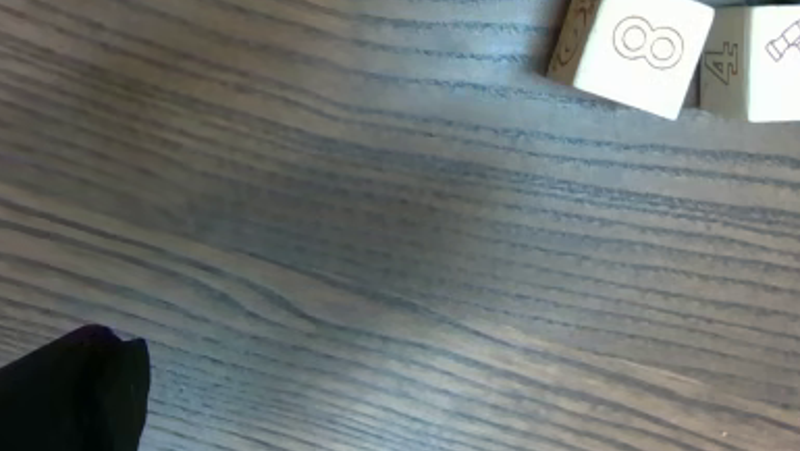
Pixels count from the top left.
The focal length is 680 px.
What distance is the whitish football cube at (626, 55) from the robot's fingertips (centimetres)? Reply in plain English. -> Right now, the whitish football cube at (626, 55) is 10.3 cm from the gripper tips.
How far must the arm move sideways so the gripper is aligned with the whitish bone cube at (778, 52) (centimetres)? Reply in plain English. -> Relative to the jaws, the side-to-side position of the whitish bone cube at (778, 52) is 8.7 cm to the right.
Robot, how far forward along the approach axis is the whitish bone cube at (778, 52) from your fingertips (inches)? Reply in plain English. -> Only counting the approach direction, the whitish bone cube at (778, 52) is forward of the fingertip plane by 3.9 in.
